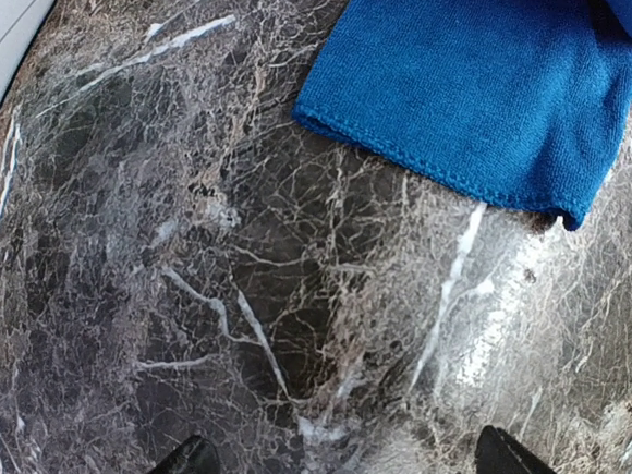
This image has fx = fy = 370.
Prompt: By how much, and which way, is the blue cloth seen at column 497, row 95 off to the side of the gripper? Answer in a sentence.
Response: The left/right displacement of the blue cloth seen at column 497, row 95 relative to the tool tip is 6.1cm right.

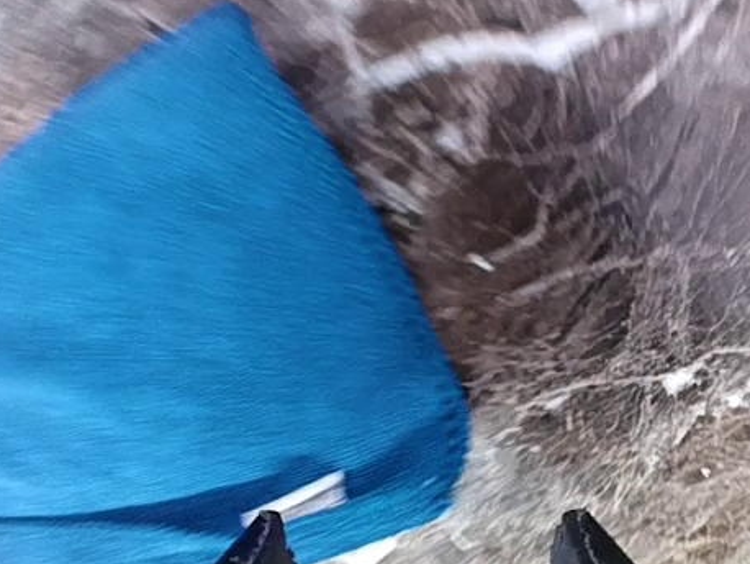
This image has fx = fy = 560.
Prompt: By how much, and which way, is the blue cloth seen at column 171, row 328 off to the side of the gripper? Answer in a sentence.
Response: The left/right displacement of the blue cloth seen at column 171, row 328 relative to the tool tip is 6.3cm left.

